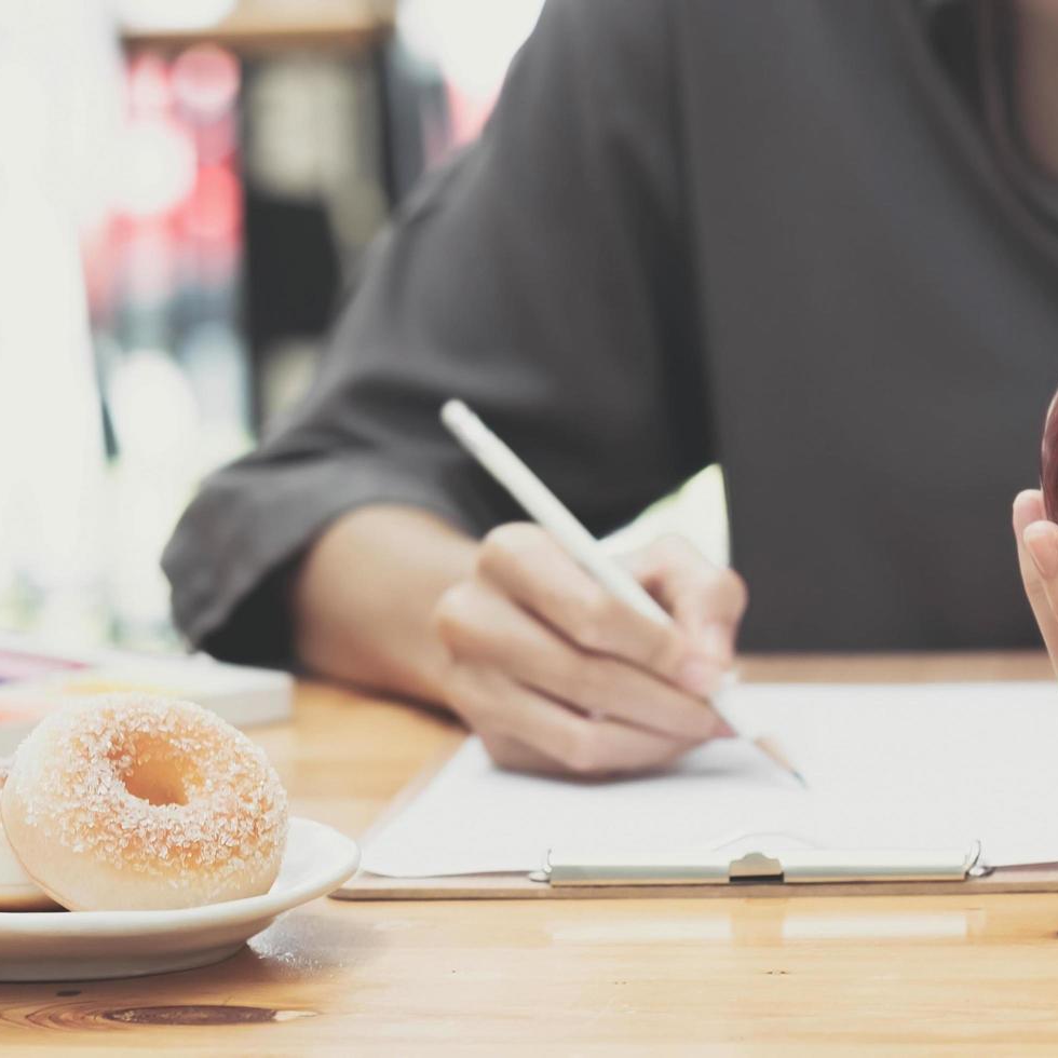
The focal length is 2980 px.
(1) how far away is the clipboard seen at (829, 869) from the camera in this shot
A: 47.4 cm
B: 129.7 cm
C: 78.4 cm
Solution: C
(2) how far away is the white plate seen at (19, 943) from the camera in this shot
A: 41.8 cm
B: 113.3 cm
C: 68.9 cm
Solution: C
(3) Depth of the spot at pixel (329, 615) minus depth of the metal clipboard clip seen at (763, 864)?
A: 8.6 cm
B: 34.9 cm
C: 17.4 cm
Solution: B
(4) How far from the clipboard seen at (829, 869) is the metal clipboard clip seen at (763, 864)?
A: 1.7 cm
B: 3.5 cm
Solution: A
(5) Let me know how far beyond the white pencil seen at (577, 540) the spot at pixel (544, 246) sits along the viewing direction.
A: 34.8 cm
B: 16.6 cm
Solution: A
(6) What's the distance to the spot at pixel (737, 162) from the camera position?
A: 509.1 cm
B: 254.7 cm
C: 127.5 cm
Solution: C
